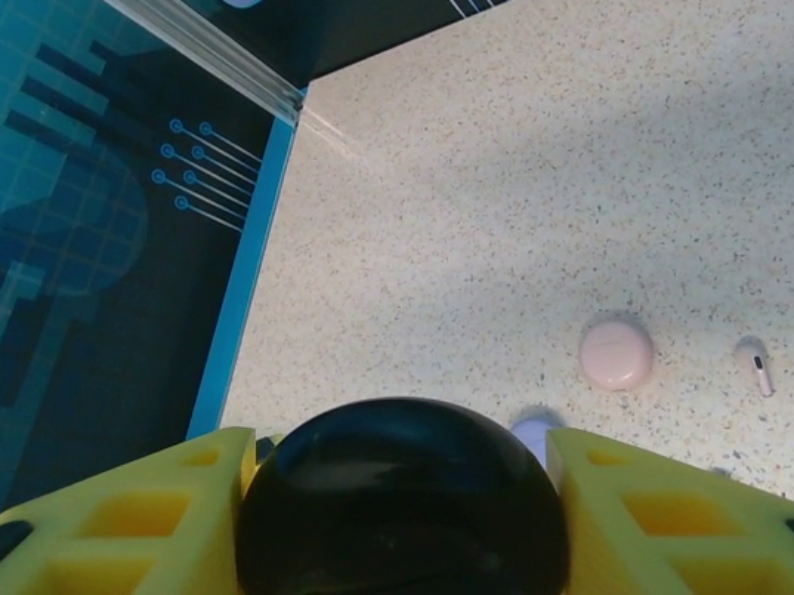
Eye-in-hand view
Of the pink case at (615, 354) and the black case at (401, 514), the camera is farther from the pink case.
